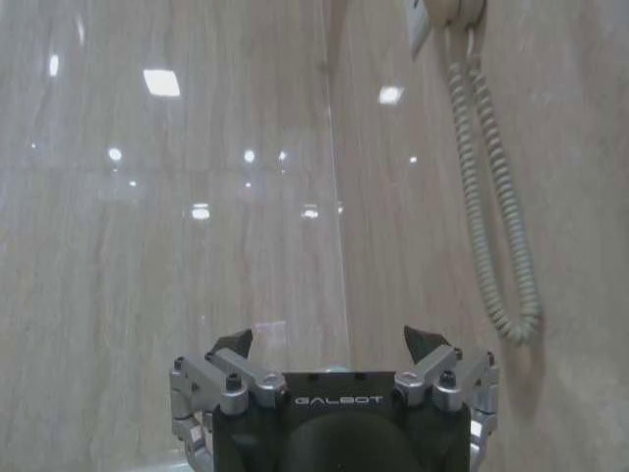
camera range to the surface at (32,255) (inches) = 30.4
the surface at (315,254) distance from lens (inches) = 35.0
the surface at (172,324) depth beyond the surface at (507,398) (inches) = 18.8
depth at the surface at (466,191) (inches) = 13.1
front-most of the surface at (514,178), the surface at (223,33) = surface at (514,178)
